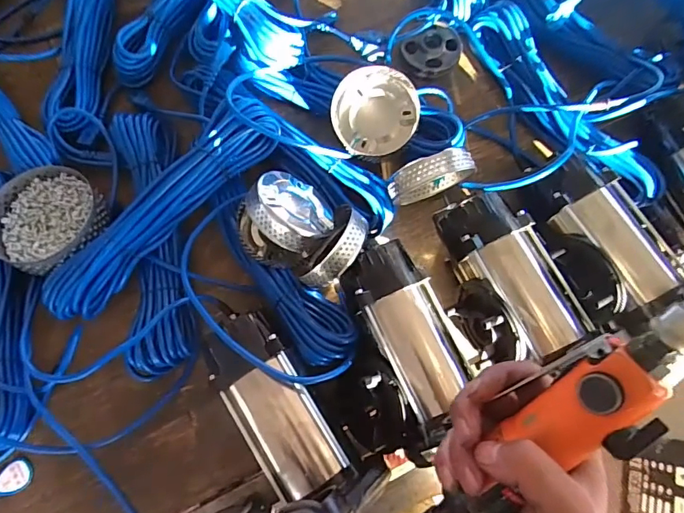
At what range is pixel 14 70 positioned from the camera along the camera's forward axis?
29.25 inches

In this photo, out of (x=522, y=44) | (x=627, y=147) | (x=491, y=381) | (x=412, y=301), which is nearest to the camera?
(x=491, y=381)

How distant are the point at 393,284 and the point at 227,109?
0.974ft

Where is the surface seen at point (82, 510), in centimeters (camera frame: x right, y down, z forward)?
(-30.4, 29.9, 54.0)

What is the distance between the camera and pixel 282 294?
55.1 centimetres

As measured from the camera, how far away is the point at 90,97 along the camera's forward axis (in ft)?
2.155

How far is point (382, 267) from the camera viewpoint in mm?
510

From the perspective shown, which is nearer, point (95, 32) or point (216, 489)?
point (216, 489)

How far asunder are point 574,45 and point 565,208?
29.0cm

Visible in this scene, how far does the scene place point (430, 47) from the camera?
679mm

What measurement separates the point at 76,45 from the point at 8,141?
17.3cm

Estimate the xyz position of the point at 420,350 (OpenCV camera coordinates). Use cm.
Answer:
(8.5, 10.2, 49.9)

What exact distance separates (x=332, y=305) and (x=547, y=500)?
1.179 feet

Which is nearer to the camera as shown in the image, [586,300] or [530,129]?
[586,300]

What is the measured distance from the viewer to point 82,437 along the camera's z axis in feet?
1.824

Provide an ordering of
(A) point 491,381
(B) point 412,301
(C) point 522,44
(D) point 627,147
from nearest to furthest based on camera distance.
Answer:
(A) point 491,381, (B) point 412,301, (D) point 627,147, (C) point 522,44

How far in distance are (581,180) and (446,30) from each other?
0.307 meters

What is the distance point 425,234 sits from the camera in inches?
24.20

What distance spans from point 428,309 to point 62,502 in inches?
19.23

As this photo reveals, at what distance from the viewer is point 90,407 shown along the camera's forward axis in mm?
563

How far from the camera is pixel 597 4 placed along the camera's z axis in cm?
78.6

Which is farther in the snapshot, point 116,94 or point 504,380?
point 116,94

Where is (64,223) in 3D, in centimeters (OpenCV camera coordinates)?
(-35.5, -4.3, 59.0)
